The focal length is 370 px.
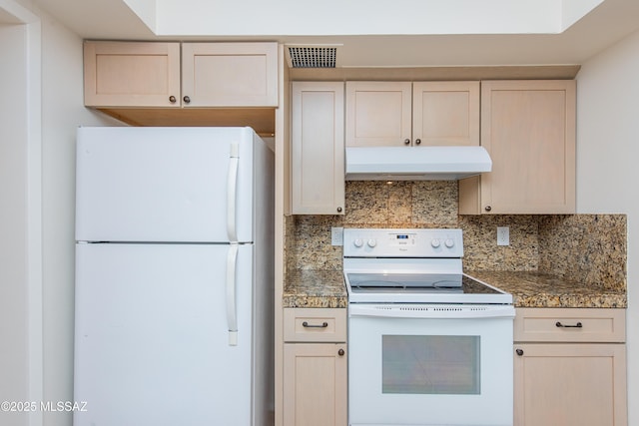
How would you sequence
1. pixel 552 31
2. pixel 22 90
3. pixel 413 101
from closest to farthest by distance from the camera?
pixel 22 90 < pixel 552 31 < pixel 413 101

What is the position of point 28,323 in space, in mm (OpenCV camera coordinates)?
(-1083, 412, 1378)

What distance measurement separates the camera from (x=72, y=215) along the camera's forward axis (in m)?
1.59

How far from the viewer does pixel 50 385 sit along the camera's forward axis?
145 centimetres

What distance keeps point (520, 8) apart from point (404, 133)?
29.4 inches

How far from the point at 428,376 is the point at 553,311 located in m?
0.65

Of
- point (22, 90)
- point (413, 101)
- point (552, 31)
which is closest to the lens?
point (22, 90)

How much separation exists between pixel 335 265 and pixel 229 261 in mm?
1008

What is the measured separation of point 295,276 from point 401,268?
2.17ft

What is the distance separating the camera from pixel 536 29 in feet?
5.36

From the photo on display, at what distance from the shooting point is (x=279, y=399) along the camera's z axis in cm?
173

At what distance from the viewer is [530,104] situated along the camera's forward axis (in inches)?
80.0

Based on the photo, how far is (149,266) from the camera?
150cm

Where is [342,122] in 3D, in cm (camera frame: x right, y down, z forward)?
(13, -51, 206)

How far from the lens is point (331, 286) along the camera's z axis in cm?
190

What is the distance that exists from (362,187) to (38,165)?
5.43 feet

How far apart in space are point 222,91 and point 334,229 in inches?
42.4

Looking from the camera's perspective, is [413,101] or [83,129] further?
[413,101]

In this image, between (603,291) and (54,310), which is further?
(603,291)

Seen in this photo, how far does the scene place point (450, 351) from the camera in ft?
5.65

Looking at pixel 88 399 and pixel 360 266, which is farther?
pixel 360 266

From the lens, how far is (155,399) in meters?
1.50

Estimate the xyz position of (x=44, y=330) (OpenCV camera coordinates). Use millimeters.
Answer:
(-1060, 454, 1427)
